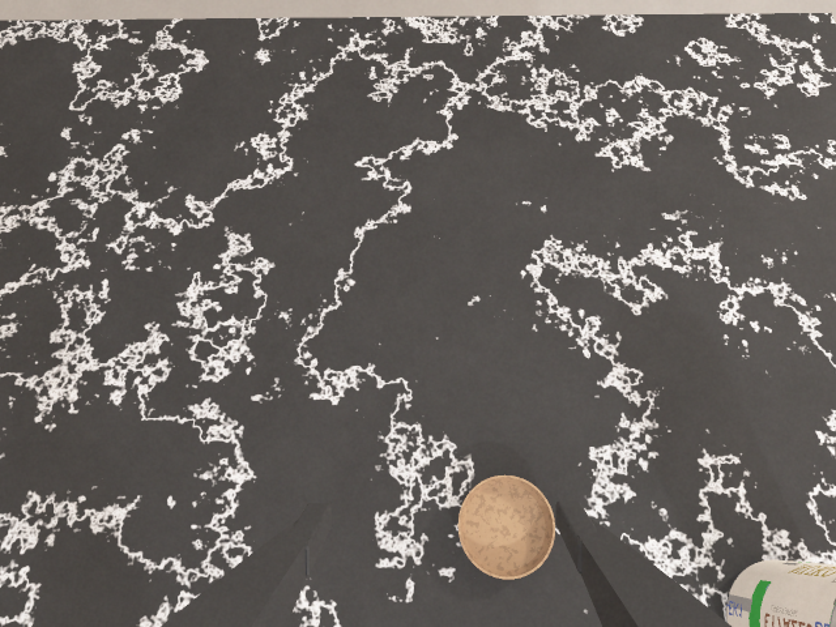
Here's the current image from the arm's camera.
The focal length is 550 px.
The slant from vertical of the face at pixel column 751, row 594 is 0 deg.
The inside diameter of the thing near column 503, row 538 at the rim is 6.0 cm.
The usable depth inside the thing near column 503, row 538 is 1.1 cm.
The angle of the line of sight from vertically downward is 22 deg.
